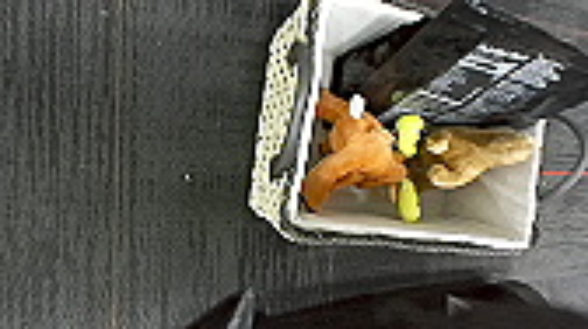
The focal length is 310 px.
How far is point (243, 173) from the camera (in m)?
0.488
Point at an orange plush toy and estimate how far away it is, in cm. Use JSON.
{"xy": [362, 162], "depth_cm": 41.4}
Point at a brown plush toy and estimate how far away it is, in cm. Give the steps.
Position in the image: (467, 148)
Endpoints: (466, 127), (483, 169)
Size in the image = sqrt((483 - 466)**2 + (169 - 127)**2) = 45 px
True size ~ 6.5 cm
Distance = focal length * true size / size in the image = 310 * 6.5 / 45 = 44.8 cm
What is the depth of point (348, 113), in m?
0.410
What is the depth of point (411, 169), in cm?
49.0
